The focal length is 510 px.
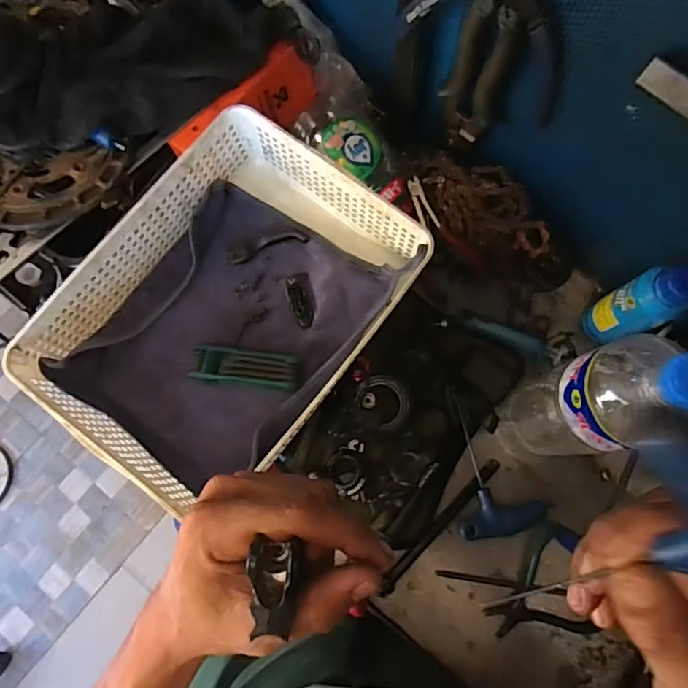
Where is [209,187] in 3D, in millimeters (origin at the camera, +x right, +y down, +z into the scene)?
(-138, -160, 538)

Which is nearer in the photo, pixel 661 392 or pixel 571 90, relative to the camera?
pixel 661 392

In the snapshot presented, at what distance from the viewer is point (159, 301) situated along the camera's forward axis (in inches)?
21.20

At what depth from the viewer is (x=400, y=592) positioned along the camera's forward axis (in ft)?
1.644

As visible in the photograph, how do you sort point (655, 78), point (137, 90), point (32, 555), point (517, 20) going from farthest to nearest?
point (32, 555)
point (137, 90)
point (517, 20)
point (655, 78)

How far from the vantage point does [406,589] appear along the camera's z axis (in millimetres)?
499

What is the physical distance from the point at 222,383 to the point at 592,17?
1.392 ft

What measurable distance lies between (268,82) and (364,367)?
31.7cm

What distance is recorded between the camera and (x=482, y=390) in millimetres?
529

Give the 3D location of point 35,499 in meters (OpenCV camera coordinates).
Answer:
(-0.801, 0.406, 1.355)

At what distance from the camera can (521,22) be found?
0.371m

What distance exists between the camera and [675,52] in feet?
1.050

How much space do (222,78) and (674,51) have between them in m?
0.399

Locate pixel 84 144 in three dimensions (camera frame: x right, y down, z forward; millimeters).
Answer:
(-248, -190, 505)

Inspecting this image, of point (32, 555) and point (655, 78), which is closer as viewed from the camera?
point (655, 78)

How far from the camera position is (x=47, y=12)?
60.4cm

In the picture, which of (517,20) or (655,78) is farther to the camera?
(517,20)

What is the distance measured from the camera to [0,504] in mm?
1360

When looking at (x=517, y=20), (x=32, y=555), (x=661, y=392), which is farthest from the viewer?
(x=32, y=555)

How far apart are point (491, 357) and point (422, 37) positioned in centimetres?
31.4

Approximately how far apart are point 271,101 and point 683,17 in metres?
0.386

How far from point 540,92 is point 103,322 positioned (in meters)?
0.464

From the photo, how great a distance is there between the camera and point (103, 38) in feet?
1.628
